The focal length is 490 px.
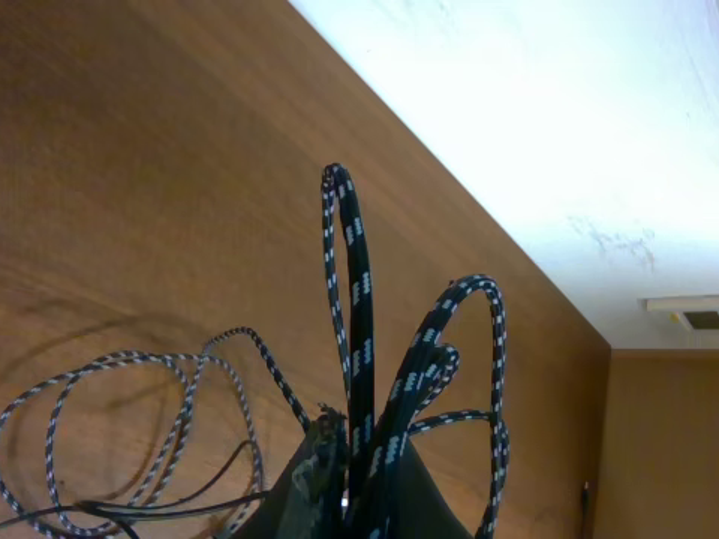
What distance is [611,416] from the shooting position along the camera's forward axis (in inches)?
41.52

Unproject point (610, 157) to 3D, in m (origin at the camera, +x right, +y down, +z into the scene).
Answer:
(0.323, -0.144, 0.619)

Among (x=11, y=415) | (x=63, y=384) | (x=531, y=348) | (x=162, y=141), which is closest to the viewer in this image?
(x=11, y=415)

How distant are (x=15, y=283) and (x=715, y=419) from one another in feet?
3.73

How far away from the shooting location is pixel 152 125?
0.44m

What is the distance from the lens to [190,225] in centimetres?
45.3

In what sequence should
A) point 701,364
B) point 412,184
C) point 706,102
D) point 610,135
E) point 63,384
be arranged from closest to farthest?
1. point 63,384
2. point 706,102
3. point 610,135
4. point 412,184
5. point 701,364

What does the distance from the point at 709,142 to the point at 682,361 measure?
2.111 feet

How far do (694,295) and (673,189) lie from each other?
302mm

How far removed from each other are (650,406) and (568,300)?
30.0cm

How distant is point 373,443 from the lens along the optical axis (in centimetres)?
8.3

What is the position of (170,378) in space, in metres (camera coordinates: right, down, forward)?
(-0.165, 0.095, 0.426)

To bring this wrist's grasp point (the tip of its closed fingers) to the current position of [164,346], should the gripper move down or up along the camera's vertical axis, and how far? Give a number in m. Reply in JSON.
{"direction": "down", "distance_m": 0.033}

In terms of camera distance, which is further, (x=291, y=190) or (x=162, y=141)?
(x=291, y=190)

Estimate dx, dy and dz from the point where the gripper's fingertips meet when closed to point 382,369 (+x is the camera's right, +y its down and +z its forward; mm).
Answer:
(28, 90, 508)

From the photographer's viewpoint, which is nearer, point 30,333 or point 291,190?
point 30,333

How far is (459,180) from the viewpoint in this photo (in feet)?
2.48

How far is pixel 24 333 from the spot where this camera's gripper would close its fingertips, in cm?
36.0

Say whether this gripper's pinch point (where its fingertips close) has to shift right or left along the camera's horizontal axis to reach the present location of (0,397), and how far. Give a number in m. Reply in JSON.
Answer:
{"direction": "left", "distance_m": 0.254}

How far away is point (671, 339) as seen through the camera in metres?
0.99

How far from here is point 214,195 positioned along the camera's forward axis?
473mm

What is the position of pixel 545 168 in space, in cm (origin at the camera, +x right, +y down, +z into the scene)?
(26.1, -14.1, 67.5)

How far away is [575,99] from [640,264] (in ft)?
1.23

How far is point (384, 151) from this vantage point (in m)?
0.65

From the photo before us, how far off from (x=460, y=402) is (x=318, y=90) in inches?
18.40

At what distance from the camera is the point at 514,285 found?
2.766 ft

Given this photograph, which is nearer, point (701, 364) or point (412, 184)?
point (412, 184)
